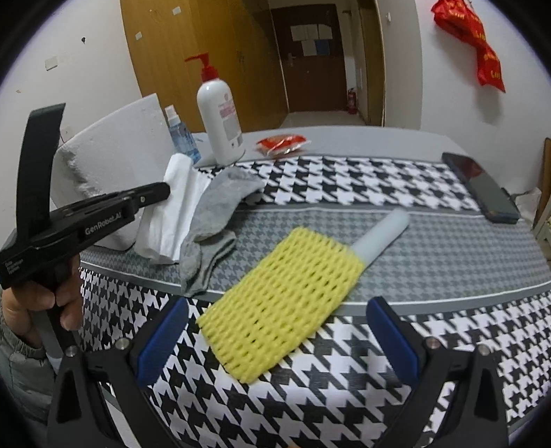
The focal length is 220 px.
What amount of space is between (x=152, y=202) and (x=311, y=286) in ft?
0.514

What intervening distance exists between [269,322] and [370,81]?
277.8cm

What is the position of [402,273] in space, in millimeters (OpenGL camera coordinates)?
(102, -39, -147)

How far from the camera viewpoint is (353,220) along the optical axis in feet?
0.658

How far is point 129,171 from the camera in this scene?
0.222 metres

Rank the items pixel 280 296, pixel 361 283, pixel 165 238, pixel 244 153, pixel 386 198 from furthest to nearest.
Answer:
1. pixel 244 153
2. pixel 386 198
3. pixel 165 238
4. pixel 361 283
5. pixel 280 296

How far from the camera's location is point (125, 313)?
6.26 inches

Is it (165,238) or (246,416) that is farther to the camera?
(165,238)

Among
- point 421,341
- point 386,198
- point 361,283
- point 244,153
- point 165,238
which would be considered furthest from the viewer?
point 244,153

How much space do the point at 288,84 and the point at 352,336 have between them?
3.852 m

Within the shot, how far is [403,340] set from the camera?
6.5 centimetres

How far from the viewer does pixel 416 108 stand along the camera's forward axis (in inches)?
36.31

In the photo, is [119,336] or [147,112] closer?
[119,336]

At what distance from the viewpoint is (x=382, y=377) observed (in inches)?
3.74

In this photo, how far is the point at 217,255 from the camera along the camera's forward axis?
7.26 inches

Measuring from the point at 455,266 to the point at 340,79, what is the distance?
3745 millimetres

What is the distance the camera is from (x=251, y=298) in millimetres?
133

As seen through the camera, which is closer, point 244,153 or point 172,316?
point 172,316

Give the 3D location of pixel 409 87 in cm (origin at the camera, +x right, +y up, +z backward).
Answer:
(83.0, 87.0, -94.4)

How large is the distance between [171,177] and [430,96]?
1.293 metres

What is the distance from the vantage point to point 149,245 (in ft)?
0.595

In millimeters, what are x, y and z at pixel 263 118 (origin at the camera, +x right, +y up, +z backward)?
(-133, 1185, -2192)

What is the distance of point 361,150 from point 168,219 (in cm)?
29.5
